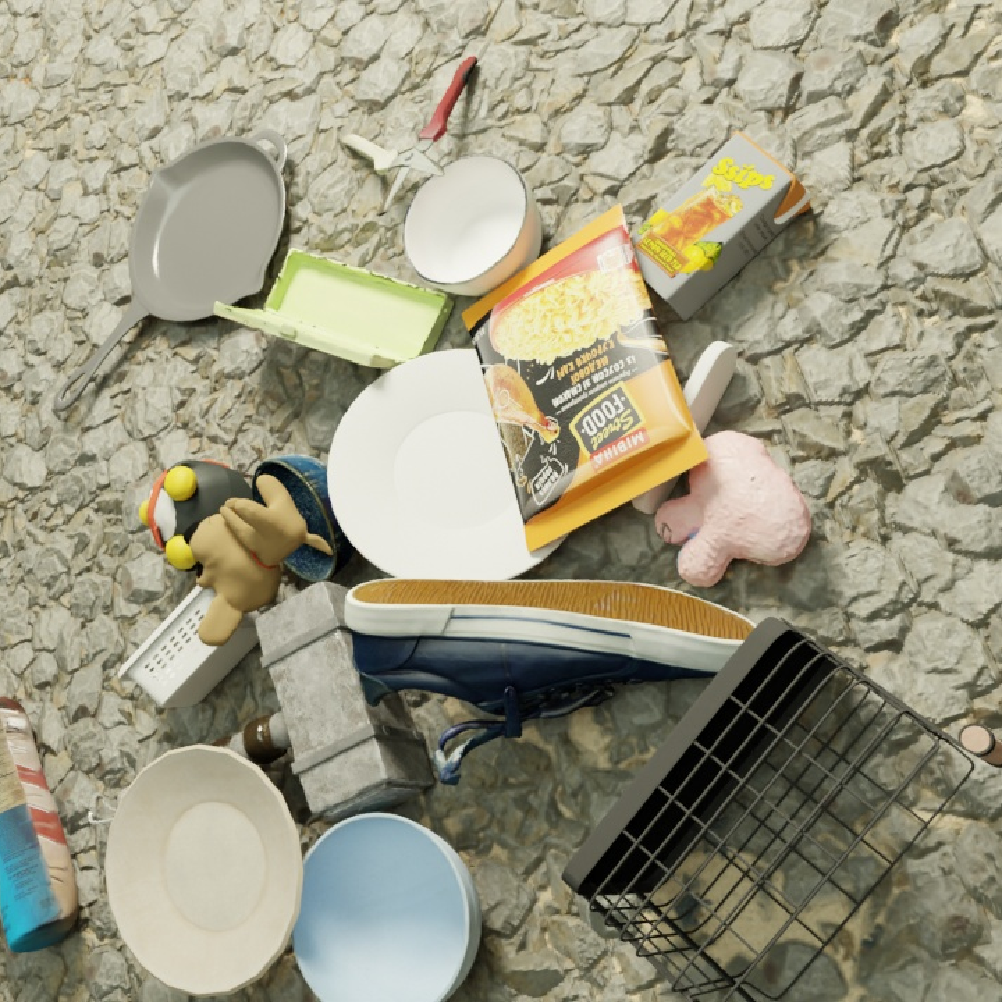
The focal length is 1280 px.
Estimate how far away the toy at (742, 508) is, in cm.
90.2
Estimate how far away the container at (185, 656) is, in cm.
111.6
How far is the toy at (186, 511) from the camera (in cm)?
114.4
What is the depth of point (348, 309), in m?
1.097
